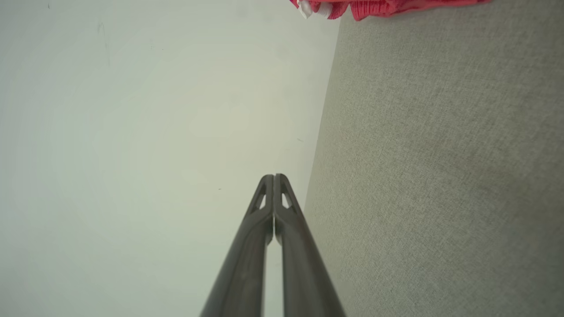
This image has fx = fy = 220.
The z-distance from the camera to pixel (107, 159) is 0.487 metres.
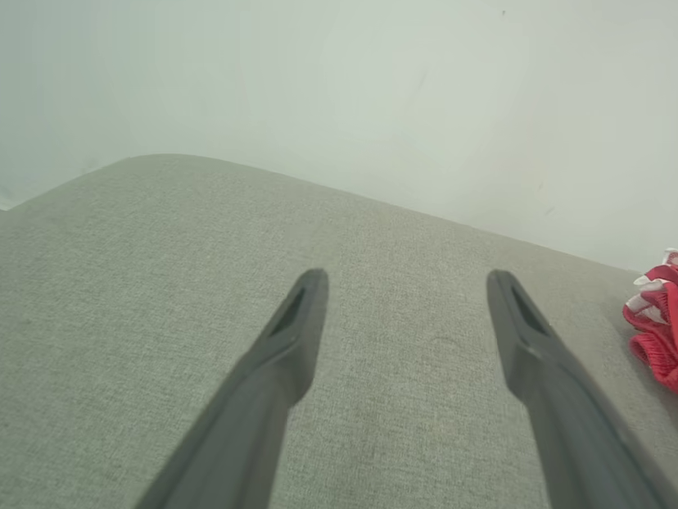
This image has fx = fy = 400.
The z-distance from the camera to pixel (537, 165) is 0.598 metres.
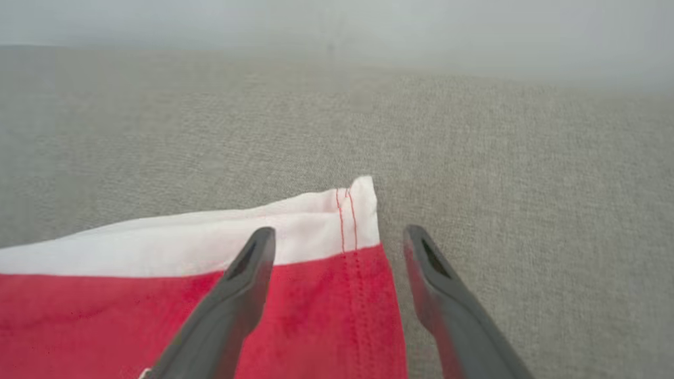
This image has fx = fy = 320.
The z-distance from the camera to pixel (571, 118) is 0.184 metres.
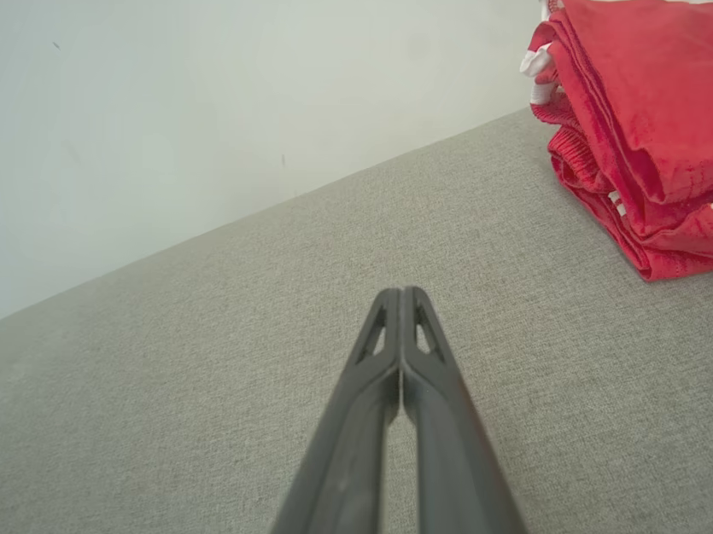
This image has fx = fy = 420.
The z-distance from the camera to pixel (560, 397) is 0.169 metres.
